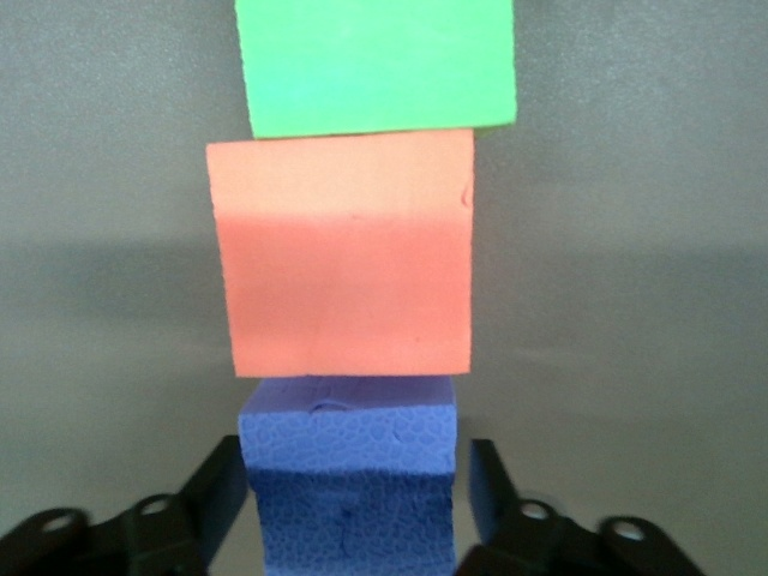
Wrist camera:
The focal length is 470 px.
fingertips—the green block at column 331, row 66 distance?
0.129 metres.

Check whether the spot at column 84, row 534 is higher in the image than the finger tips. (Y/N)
N.

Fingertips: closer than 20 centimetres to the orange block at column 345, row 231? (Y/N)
Y.

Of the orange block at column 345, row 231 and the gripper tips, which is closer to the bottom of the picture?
The gripper tips.

